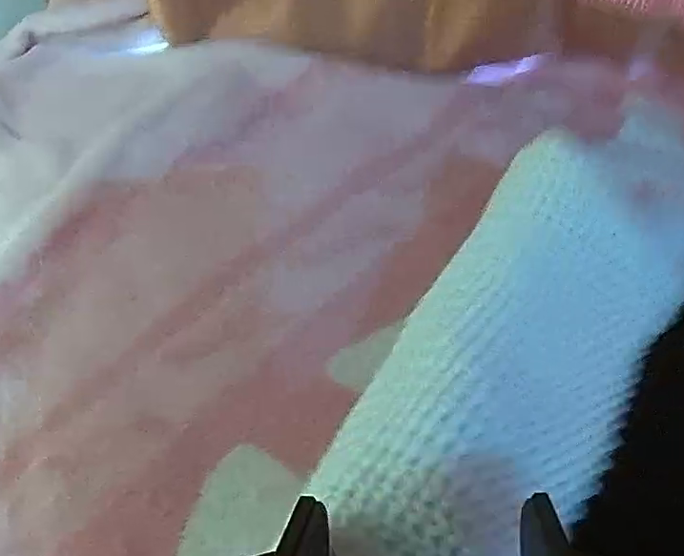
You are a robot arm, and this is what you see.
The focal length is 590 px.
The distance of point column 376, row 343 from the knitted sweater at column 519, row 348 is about 2 inches.
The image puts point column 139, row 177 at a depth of 10 inches.
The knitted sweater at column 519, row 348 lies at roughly 6 inches from the camera.
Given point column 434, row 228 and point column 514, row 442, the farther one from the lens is point column 434, row 228.
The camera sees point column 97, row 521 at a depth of 6 inches.
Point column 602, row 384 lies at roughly 6 inches from the camera.
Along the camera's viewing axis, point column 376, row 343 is 7 inches out.
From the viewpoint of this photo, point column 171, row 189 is 9 inches away.
